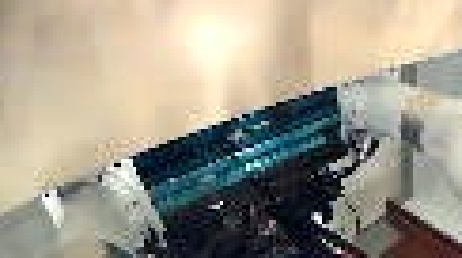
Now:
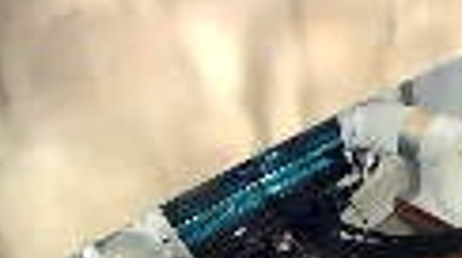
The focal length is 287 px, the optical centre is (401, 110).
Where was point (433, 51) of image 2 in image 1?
[440, 30]
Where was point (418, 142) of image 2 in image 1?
[422, 119]
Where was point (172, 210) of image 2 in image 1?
[146, 170]
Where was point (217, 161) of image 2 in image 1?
[201, 117]
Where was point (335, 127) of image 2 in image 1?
[331, 102]
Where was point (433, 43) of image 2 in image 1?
[441, 21]
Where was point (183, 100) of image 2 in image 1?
[171, 41]
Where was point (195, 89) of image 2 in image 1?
[185, 30]
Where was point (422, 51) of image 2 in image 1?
[429, 33]
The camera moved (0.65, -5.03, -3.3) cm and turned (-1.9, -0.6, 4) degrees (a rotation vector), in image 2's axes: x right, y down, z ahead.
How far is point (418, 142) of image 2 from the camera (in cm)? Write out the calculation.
Match in image 1: (422, 119)
Lens distortion: small
Without the rotation = (422, 119) rotated by (1.9, 0.6, -4) degrees = (425, 108)
Shift in y = 108 - 142 = -34 px
Pixels from centre = 108 - 110 = -2 px
Depth = (focal length · move down - pixels from centre · move ahead) / shift = (287 · (-5.03) - (-2) · (-3.3)) / (-34) = (-1443.61 - 6.6) / (-34) = -1450.21 / (-34) = 42.7 cm
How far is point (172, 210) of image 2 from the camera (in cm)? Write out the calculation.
Match in image 1: (146, 170)
Lens distortion: too large to triangulate
Depth by eye ≈ 32.0 cm
